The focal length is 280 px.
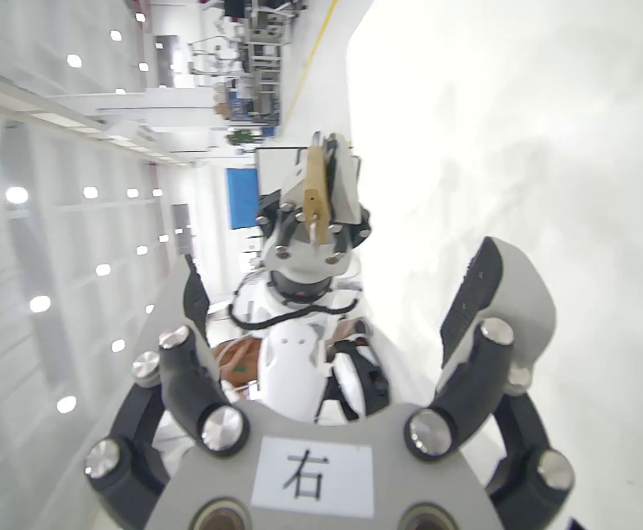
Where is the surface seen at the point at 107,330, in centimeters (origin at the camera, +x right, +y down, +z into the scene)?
(-319.5, 99.2, 419.3)

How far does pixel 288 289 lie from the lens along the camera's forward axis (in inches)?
10.74

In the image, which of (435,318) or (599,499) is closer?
(599,499)

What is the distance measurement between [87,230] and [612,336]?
5.12 m

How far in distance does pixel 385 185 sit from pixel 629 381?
14.51 inches

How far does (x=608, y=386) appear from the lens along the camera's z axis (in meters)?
0.19

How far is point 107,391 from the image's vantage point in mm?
4092

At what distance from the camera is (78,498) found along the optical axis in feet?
10.85

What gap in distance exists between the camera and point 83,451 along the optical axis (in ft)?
11.56

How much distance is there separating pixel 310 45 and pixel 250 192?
2.47 metres

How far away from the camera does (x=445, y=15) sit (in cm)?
26.5

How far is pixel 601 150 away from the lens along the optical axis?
167 mm

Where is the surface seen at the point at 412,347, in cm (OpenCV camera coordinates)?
(15.7, 13.4, 47.7)

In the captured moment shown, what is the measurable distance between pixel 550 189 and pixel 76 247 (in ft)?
16.08

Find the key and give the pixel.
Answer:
(314, 231)

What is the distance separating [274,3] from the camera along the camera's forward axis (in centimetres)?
338.7

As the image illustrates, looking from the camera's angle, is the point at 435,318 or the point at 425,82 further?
the point at 435,318

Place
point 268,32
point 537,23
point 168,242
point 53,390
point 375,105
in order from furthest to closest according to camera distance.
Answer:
point 168,242
point 268,32
point 53,390
point 375,105
point 537,23
